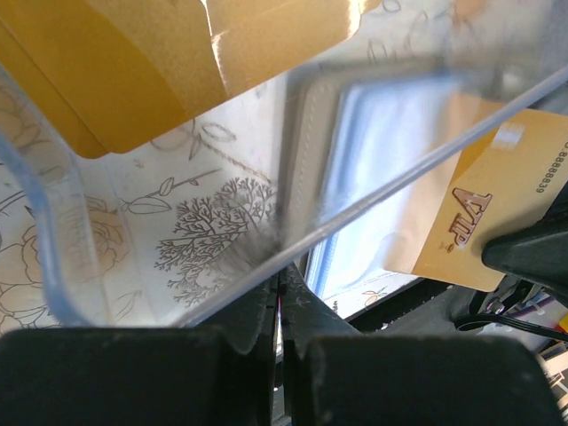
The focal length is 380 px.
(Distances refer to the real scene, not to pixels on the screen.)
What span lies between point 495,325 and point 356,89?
0.31 metres

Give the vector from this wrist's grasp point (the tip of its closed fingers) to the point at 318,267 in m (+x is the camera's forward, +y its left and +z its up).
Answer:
(0.012, -0.017, -0.003)

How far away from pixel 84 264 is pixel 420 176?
121mm

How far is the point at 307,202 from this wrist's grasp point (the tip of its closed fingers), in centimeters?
2.8

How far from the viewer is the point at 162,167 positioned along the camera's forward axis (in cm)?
10.4

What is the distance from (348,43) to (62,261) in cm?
10.1

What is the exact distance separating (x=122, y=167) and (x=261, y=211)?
4.9cm

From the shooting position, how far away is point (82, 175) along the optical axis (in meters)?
0.10

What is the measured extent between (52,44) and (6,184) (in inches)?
1.35

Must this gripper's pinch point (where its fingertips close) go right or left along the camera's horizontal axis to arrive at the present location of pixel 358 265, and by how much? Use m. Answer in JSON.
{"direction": "right", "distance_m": 0.036}

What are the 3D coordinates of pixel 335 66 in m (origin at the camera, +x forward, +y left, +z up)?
(0.111, -0.015, 0.043)

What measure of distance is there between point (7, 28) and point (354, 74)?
8.7cm

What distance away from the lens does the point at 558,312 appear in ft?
1.38

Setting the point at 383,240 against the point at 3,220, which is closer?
the point at 3,220

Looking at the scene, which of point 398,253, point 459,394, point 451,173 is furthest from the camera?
point 398,253

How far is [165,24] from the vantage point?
83mm

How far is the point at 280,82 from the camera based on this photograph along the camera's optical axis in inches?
4.17

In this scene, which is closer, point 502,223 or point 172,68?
point 172,68

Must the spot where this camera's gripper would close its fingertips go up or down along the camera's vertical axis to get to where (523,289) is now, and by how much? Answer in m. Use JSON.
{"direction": "down", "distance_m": 0.045}

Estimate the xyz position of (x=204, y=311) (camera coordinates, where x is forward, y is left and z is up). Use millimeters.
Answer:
(146, 31, -38)

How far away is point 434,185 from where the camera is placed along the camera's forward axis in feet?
0.50

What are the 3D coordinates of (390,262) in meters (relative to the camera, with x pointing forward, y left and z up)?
(0.179, -0.050, -0.023)

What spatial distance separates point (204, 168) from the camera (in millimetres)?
111

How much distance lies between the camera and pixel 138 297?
0.13 m

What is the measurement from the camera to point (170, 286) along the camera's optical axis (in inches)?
5.19

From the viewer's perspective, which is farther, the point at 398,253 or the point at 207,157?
the point at 398,253

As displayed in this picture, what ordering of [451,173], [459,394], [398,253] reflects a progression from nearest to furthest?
[459,394] < [451,173] < [398,253]
